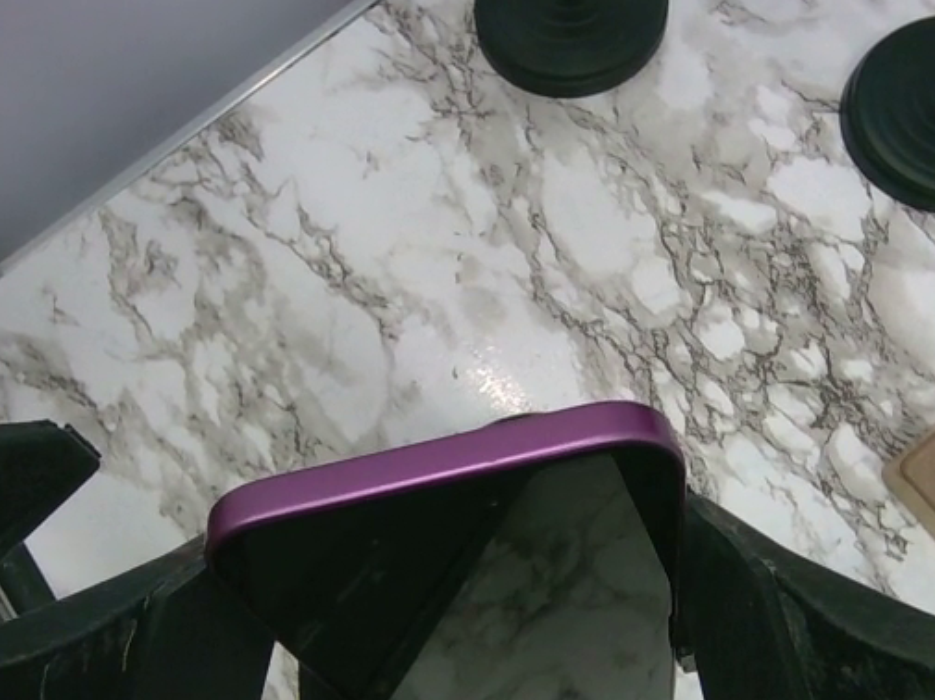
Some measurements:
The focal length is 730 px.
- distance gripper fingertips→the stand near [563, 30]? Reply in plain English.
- It measures 35 cm.
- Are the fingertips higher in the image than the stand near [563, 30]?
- No.
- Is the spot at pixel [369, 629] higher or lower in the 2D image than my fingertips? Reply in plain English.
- In the 2D image, the spot at pixel [369, 629] appears lower than the fingertips.
